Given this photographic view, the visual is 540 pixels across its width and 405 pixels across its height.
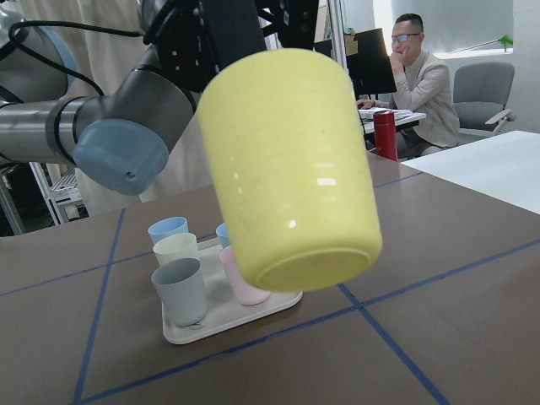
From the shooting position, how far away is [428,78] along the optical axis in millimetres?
2242

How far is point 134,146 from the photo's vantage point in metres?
0.37

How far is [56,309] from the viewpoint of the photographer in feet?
2.38

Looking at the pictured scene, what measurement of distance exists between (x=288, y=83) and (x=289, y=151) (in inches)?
1.23

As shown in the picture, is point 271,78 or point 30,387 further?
point 30,387

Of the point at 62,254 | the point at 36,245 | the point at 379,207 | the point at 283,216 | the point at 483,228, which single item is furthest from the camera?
the point at 36,245

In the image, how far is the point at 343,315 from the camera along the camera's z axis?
0.55 meters

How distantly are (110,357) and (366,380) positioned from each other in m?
0.36

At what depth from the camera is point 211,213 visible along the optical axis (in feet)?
3.40

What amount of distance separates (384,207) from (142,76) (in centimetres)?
62.4

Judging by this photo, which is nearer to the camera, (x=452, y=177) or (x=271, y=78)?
(x=271, y=78)

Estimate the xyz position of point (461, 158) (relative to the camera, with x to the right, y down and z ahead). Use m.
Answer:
(0.661, -0.149, 1.356)

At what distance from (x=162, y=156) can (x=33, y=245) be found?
880 mm

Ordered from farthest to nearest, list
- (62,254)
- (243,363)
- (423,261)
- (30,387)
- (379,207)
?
(62,254)
(379,207)
(423,261)
(30,387)
(243,363)

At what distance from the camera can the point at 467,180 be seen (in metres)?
1.17

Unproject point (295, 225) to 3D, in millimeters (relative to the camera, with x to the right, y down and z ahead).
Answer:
(10, 10, 151)

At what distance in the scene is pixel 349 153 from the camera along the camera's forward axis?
0.553 feet

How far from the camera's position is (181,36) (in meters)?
0.28

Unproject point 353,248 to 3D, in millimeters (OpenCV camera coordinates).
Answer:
(33, 19, 155)

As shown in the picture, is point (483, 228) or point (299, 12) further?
point (483, 228)

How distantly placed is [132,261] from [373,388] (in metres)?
0.60

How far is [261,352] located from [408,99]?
208.7cm

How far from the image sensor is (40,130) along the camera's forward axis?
0.42 m
